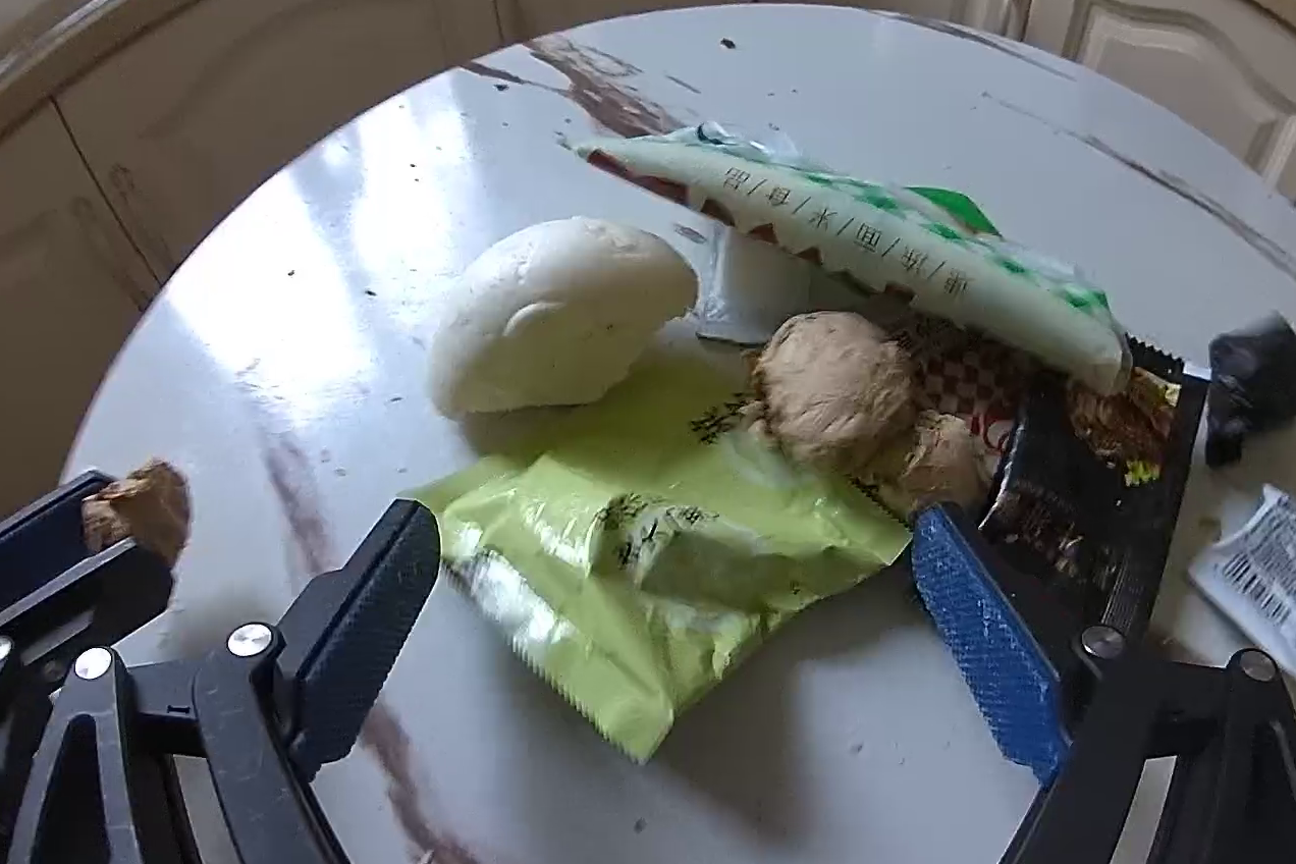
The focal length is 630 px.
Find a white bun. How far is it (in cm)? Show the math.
Pixel: (563, 315)
Endpoints: (436, 330), (698, 294)
Apparent span = sqrt((698 - 436)^2 + (330 - 294)^2) = 264 px
Real span: about 5.5 cm
Depth = focal length * real span / apparent span = 630 * 5.5 / 264 = 13.1 cm
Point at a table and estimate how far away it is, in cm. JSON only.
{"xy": [268, 315], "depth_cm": 16.4}
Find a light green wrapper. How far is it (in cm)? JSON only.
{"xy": [655, 570], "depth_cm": 9.7}
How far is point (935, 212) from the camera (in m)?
0.132
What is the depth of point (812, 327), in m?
0.122
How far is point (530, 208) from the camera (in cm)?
18.9
